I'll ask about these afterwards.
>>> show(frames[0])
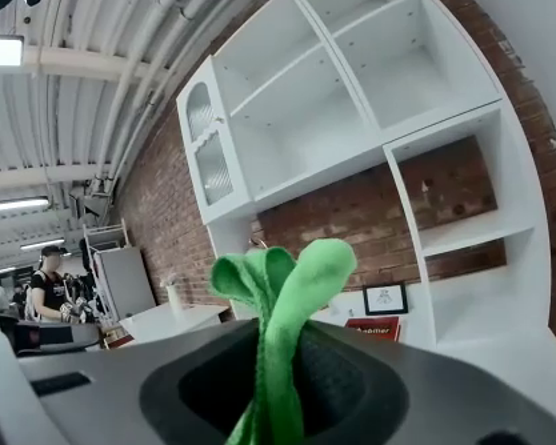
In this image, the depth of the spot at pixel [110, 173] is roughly 89.7 inches.
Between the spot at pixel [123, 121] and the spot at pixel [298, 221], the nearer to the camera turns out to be the spot at pixel [298, 221].
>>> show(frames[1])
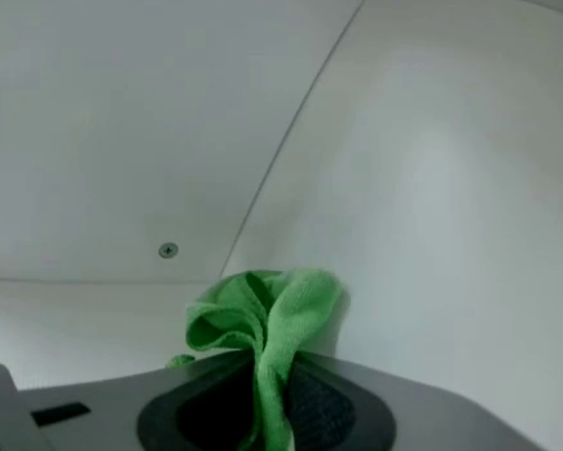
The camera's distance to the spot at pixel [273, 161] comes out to 6.3 inches.
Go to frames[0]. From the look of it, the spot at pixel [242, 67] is 30.1 inches from the camera.
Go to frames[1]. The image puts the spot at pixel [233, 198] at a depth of 6.1 inches.
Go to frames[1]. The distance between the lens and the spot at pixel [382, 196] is 3.9 inches.
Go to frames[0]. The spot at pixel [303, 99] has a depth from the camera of 26.7 inches.
